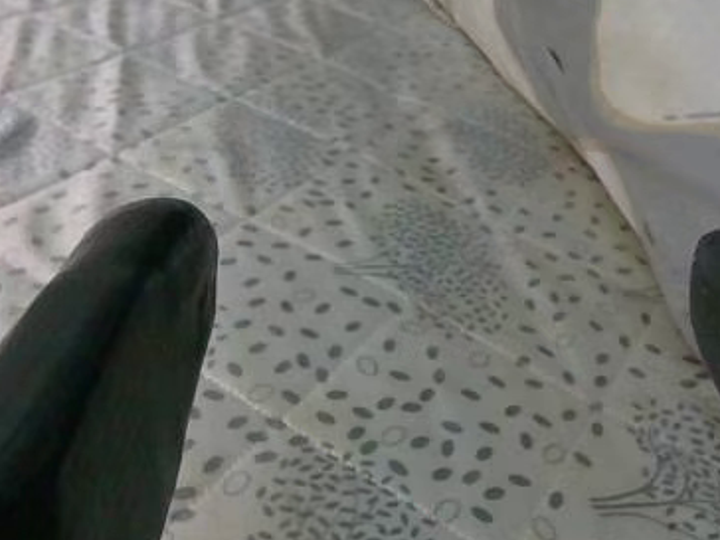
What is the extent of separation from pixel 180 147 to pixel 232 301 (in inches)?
5.63

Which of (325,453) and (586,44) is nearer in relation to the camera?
(325,453)

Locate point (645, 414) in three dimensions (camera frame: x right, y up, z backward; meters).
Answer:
(0.127, -0.064, -0.357)

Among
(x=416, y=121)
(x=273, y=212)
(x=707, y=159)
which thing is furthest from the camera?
(x=416, y=121)

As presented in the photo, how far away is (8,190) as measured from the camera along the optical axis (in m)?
0.435

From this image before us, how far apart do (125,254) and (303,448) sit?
249mm

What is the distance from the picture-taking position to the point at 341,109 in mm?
542

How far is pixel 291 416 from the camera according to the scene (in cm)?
33.5

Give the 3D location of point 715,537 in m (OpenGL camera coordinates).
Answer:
(0.137, -0.102, -0.310)

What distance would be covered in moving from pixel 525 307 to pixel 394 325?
0.071 metres

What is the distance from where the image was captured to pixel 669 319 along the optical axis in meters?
0.409

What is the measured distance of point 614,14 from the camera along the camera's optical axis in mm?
453

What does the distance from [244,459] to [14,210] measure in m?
0.199

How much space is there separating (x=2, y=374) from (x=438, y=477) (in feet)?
0.876

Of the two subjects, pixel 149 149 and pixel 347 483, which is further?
pixel 149 149

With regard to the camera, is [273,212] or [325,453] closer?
[325,453]

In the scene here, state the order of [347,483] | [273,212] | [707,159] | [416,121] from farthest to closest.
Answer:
[416,121] > [273,212] > [707,159] > [347,483]

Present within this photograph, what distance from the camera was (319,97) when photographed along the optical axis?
1.805ft

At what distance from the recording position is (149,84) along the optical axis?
0.540m

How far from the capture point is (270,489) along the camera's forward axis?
1.011 feet

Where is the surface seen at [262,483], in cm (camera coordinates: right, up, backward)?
(-3.6, -7.9, -30.9)

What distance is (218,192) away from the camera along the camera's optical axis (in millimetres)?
452

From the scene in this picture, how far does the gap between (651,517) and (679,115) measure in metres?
0.193
